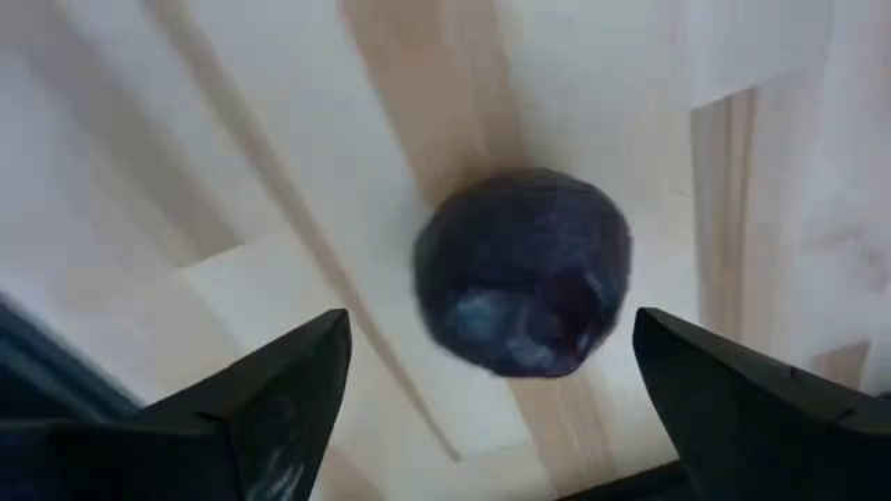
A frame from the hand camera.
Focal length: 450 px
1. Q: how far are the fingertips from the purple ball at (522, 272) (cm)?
1.6
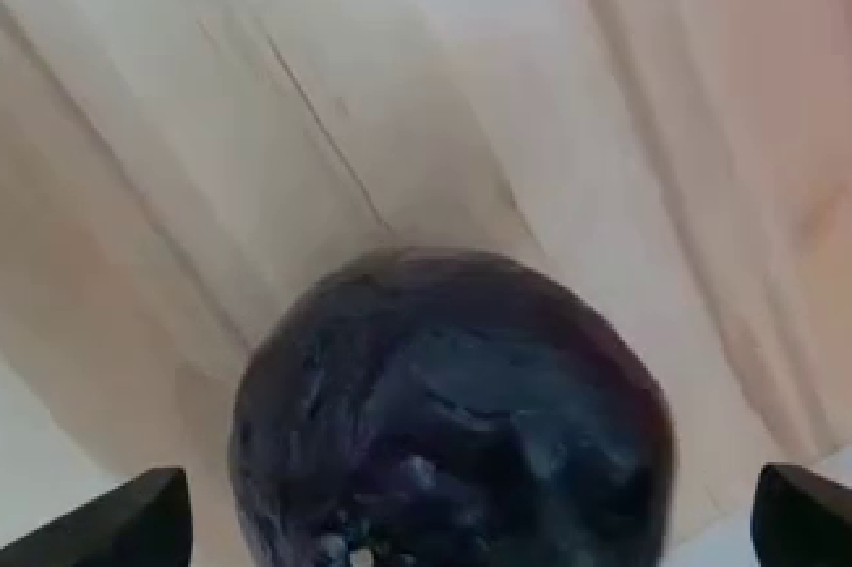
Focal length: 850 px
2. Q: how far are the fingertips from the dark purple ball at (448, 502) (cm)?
0.6
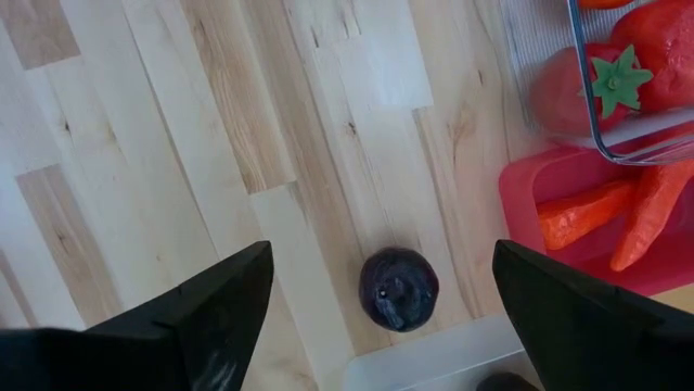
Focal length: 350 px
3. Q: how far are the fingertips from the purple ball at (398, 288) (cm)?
17.0
